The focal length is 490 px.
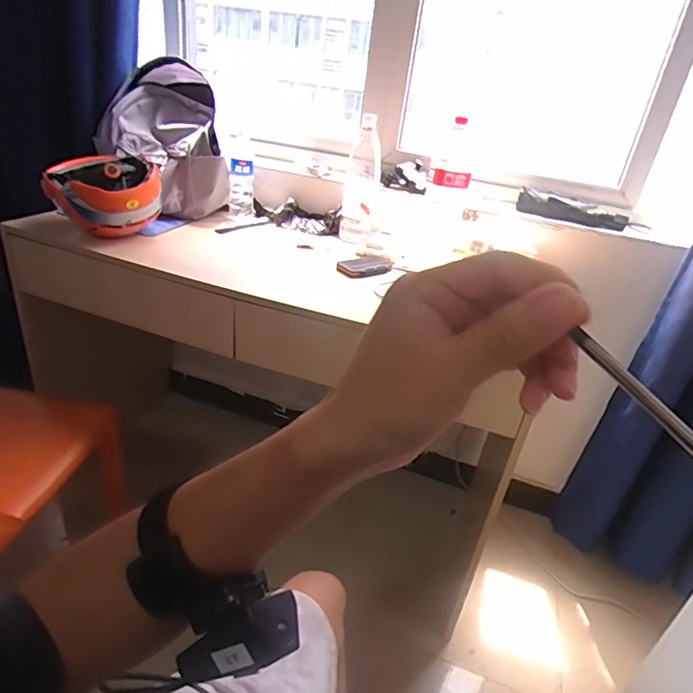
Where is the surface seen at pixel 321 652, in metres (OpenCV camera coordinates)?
(-0.033, 0.405, 0.650)

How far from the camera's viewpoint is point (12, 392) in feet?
3.770

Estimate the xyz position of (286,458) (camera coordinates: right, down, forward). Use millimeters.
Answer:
(-29, 54, 234)

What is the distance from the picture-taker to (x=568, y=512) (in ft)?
4.564

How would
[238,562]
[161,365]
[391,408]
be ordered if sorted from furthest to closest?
[161,365]
[238,562]
[391,408]

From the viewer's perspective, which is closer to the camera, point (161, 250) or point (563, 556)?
point (161, 250)

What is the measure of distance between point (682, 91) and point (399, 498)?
1.296 metres

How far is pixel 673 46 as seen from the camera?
1102 mm

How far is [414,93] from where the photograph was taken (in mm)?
1354

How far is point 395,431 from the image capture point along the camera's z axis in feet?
0.661

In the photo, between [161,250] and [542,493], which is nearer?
[161,250]

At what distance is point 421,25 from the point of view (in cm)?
127.7

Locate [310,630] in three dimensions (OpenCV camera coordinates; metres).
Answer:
(-0.047, 0.378, 0.651)

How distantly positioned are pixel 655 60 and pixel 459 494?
127.2cm

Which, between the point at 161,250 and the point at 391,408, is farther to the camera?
the point at 161,250

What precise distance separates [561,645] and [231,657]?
1.231 m

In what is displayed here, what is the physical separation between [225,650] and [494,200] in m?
1.238

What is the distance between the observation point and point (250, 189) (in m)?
1.376

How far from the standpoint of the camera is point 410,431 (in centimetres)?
20.0

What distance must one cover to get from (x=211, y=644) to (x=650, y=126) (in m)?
1.406

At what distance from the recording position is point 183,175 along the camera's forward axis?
1.269 metres

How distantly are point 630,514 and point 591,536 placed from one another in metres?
0.122

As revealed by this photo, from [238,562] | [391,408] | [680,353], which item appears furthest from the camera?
[680,353]
